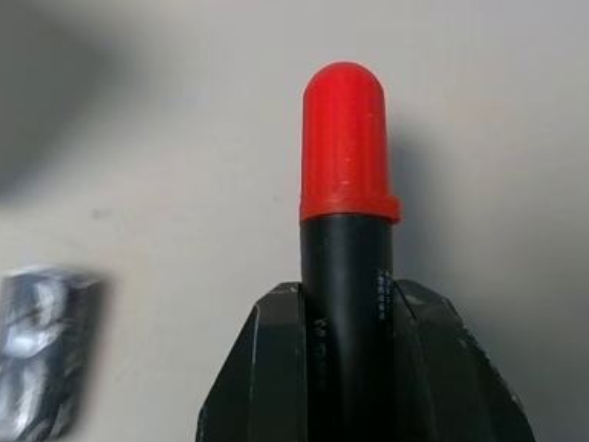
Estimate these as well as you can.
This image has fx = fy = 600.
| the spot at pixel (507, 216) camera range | 14.5cm |
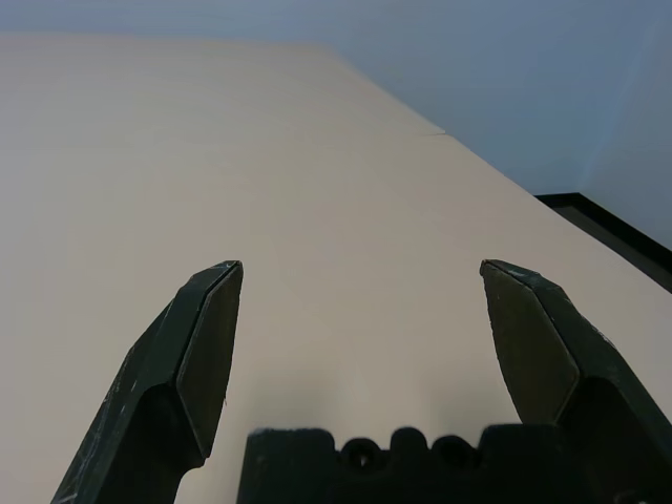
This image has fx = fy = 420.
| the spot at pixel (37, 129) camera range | 39.4cm |
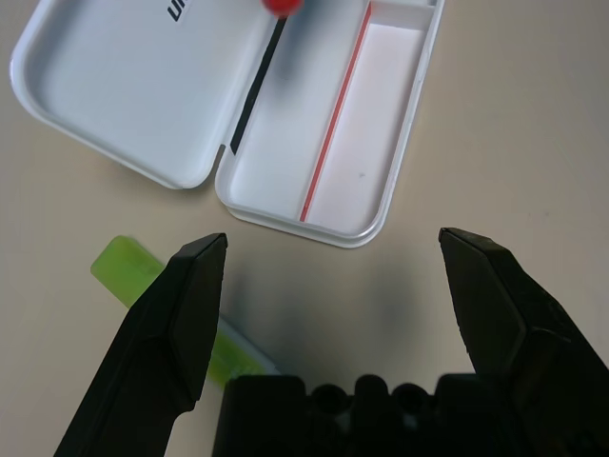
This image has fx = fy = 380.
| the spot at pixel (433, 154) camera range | 19.4cm |
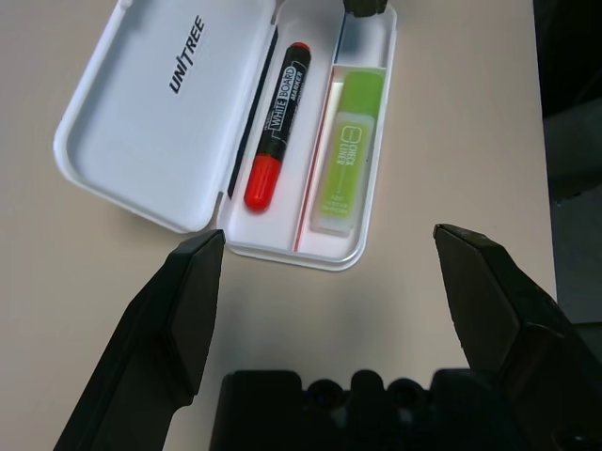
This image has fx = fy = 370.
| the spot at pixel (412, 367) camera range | 19.0cm |
